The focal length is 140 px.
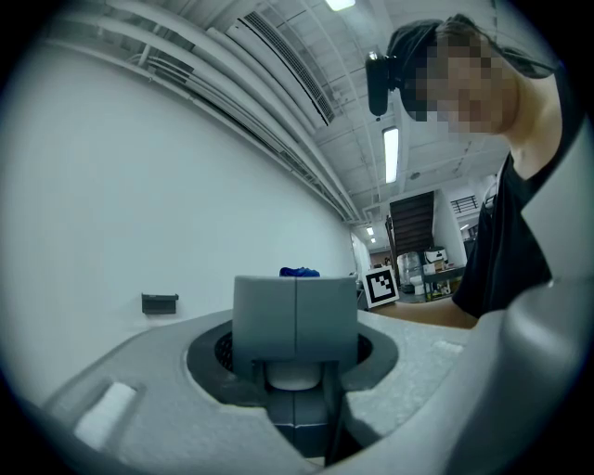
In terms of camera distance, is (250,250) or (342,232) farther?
(342,232)

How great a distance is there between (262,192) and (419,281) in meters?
3.71

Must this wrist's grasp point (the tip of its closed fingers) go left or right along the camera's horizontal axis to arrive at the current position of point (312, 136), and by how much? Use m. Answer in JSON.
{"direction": "right", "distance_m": 0.265}

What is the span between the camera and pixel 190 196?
0.76 m

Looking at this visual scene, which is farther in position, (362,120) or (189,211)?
(362,120)

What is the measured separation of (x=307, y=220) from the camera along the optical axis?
2.03 metres

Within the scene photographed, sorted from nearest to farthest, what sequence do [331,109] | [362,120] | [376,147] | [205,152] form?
[205,152]
[331,109]
[362,120]
[376,147]

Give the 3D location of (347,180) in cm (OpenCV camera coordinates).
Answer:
(110.0, -108.7, 258.1)

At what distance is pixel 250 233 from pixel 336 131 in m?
1.71

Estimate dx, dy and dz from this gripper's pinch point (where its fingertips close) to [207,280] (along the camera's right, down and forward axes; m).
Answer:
(-0.513, 0.220, 0.632)

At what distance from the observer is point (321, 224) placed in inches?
96.09

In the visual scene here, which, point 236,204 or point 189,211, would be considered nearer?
point 189,211

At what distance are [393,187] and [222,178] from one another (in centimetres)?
337.9

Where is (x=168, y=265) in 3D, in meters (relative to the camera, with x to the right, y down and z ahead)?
(-0.645, 0.161, 0.583)

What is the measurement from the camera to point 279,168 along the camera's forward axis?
5.654 ft

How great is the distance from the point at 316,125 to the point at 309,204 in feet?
3.81

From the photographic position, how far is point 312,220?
2.15 meters

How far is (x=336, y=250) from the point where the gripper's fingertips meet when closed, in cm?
287.3

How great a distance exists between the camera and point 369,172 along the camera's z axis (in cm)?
229.9

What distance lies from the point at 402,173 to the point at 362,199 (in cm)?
127.1

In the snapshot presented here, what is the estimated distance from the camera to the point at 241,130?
109.5cm

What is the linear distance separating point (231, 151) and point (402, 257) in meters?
4.30

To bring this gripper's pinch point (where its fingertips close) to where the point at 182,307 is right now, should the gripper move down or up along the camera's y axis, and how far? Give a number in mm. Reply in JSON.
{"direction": "down", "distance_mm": 333}

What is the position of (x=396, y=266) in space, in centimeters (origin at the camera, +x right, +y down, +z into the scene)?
(332.2, 101.3, 380.4)

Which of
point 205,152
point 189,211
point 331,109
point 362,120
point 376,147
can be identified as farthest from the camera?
point 376,147

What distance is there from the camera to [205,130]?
893 mm

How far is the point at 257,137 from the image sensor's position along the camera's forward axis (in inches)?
53.94
